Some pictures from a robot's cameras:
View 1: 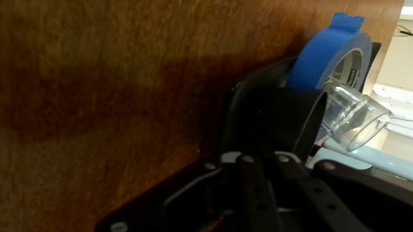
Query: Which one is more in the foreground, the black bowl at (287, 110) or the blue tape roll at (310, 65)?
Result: The black bowl
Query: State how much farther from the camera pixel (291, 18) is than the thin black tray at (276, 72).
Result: 40 mm
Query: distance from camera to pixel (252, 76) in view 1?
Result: 166 mm
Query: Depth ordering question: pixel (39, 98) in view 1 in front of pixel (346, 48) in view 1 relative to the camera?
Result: Yep
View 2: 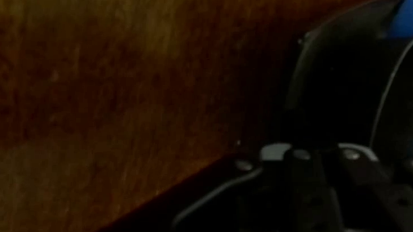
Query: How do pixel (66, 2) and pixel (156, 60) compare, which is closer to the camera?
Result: Pixel (66, 2)
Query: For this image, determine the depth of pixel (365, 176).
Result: 115 mm
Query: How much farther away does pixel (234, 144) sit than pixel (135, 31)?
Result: 59 mm
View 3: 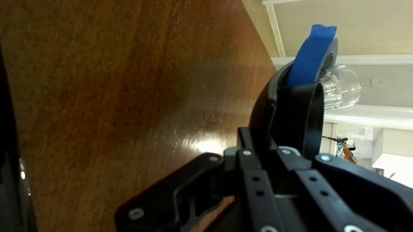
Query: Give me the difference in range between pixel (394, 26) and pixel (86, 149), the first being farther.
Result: 2109 mm
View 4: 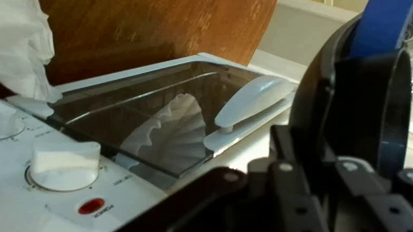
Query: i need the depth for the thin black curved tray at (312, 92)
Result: 148 mm
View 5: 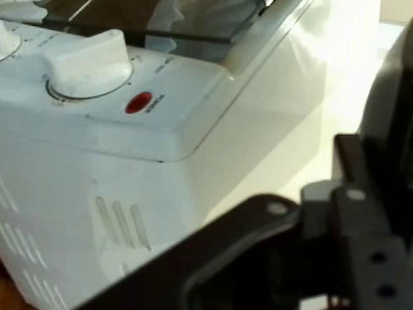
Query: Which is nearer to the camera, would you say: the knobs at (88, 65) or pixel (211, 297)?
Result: Pixel (211, 297)
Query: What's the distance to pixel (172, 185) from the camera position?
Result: 266 mm
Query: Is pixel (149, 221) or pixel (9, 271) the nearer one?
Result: Pixel (149, 221)
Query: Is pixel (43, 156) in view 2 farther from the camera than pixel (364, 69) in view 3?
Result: Nope
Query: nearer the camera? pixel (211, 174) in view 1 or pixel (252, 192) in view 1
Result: Pixel (252, 192) in view 1
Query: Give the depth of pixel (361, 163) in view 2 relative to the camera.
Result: 123 mm
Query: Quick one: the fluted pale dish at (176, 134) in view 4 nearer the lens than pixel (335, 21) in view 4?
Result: Yep
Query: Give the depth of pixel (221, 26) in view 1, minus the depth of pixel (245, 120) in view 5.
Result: -120 mm
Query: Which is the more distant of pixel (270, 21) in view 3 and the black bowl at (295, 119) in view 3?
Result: Pixel (270, 21) in view 3
